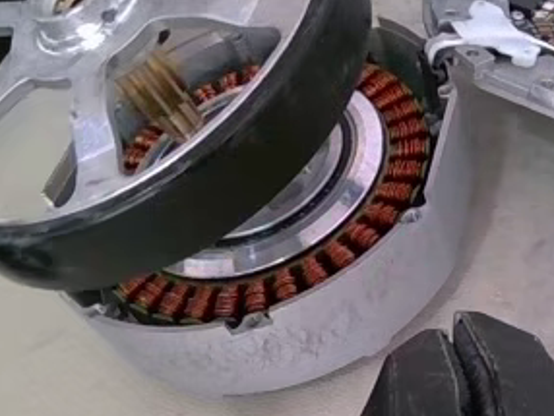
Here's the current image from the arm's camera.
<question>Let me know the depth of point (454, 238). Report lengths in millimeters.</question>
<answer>153 mm</answer>
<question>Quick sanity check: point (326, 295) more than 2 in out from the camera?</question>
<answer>yes</answer>
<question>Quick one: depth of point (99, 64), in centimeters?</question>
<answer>12.3 cm</answer>
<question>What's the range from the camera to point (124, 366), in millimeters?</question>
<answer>163 mm</answer>
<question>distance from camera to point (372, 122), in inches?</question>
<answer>6.1 in</answer>
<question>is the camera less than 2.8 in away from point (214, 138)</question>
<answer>no</answer>
